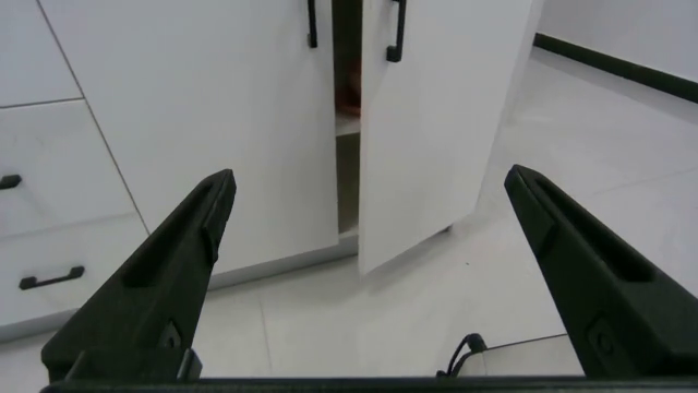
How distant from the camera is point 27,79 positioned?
18.99 inches

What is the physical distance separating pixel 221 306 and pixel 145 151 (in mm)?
423

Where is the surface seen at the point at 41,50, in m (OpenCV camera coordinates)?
(-0.414, -0.204, 0.469)

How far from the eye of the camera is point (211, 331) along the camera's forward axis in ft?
2.615

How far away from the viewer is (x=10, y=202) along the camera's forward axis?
1.872 feet

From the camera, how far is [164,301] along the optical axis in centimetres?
7.7

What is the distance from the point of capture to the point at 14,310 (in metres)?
0.693

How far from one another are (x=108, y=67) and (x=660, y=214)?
1.519m

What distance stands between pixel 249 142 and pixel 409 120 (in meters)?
0.299

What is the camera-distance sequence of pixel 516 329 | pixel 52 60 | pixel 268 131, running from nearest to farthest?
1. pixel 52 60
2. pixel 268 131
3. pixel 516 329

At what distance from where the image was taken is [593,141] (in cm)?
148.8

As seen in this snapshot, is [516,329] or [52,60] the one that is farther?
[516,329]

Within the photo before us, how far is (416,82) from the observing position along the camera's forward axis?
2.079 feet

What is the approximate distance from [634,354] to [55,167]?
0.725 meters

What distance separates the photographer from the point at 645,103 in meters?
1.769

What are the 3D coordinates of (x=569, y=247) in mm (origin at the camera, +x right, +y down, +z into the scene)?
(59, 12, 96)

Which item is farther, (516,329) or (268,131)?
(516,329)

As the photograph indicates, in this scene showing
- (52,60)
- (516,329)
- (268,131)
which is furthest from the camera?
(516,329)

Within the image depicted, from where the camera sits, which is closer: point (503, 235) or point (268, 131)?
point (268, 131)

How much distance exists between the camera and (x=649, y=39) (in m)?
1.829

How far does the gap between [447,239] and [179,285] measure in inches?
39.32

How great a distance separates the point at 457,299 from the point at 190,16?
798mm

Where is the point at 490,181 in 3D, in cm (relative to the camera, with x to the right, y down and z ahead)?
(48.3, -7.3, 122.9)
